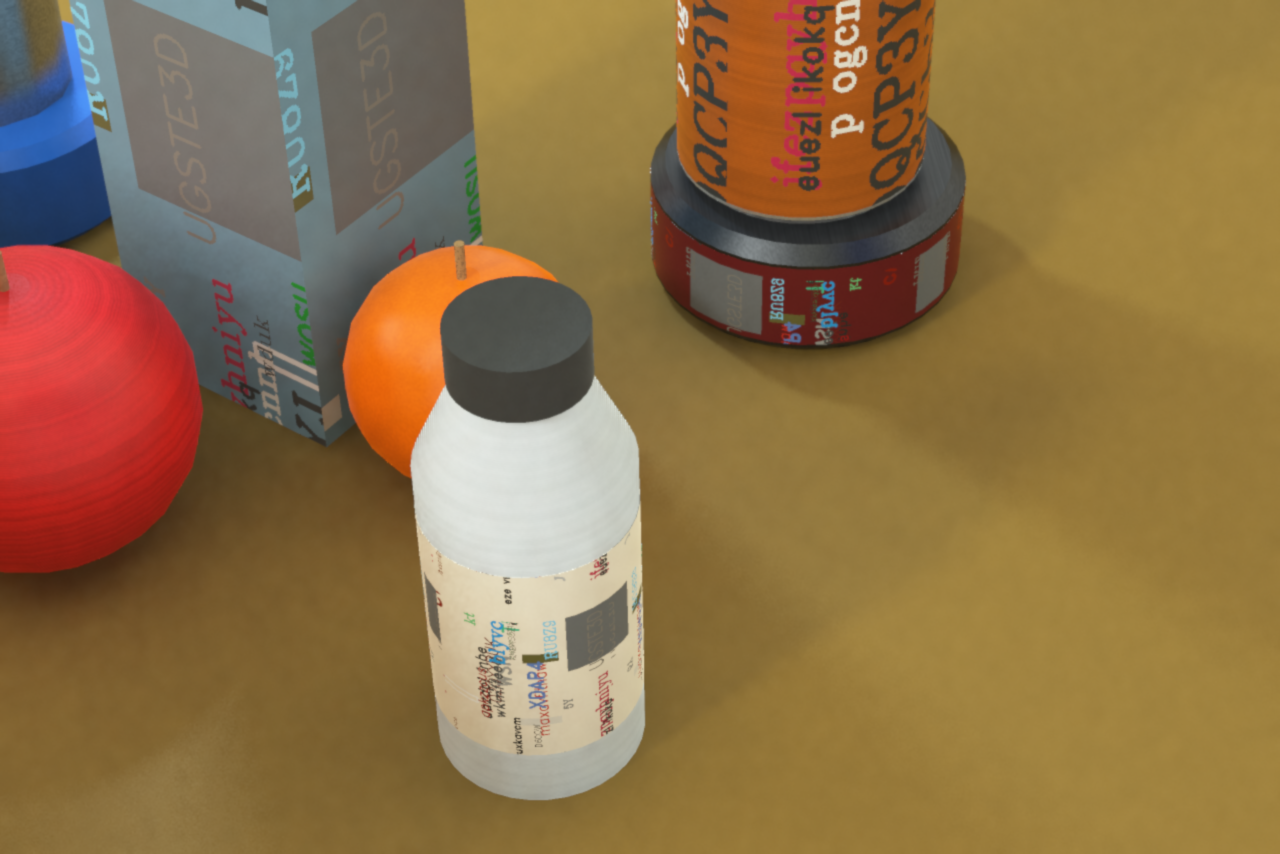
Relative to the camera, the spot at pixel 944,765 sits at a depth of 54.9 centimetres.
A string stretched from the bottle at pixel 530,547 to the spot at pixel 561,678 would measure 3.9 centimetres.
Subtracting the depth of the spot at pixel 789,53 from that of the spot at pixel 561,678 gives -8.4 centimetres.
